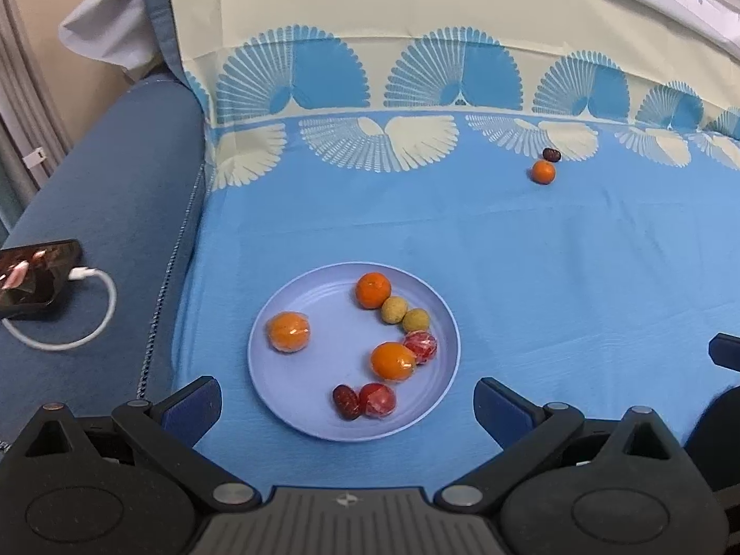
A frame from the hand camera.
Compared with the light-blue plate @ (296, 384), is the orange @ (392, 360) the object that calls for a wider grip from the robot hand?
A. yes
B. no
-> B
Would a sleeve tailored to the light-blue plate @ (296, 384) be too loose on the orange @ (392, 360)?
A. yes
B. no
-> A
